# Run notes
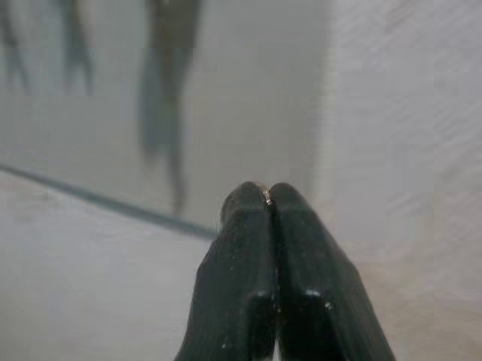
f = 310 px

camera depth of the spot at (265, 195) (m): 0.099
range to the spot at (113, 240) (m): 0.203
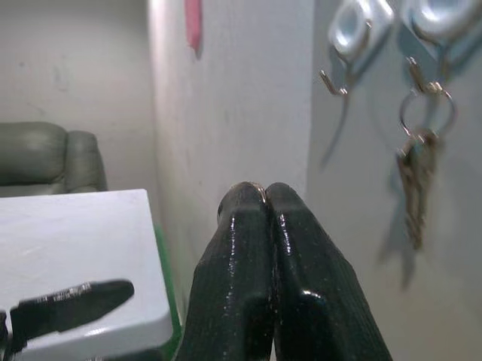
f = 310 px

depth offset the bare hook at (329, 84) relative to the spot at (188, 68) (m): -0.547
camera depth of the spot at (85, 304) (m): 0.214
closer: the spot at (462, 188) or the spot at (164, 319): spot at (462, 188)
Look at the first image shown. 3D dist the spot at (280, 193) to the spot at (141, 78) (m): 0.093
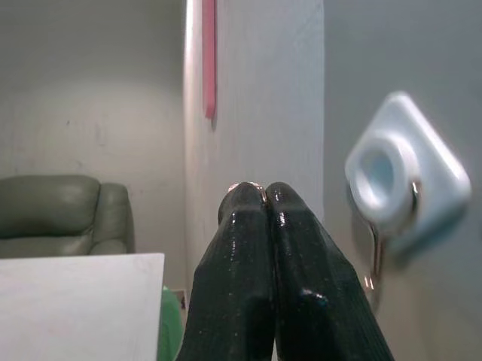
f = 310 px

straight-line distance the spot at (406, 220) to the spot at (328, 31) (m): 0.108
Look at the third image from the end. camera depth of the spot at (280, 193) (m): 0.098
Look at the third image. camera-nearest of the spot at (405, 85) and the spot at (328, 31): spot at (405, 85)
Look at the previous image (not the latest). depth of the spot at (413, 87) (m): 0.143
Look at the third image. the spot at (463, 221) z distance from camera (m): 0.080
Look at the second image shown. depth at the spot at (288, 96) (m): 0.273
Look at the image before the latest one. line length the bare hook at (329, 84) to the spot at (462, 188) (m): 0.114
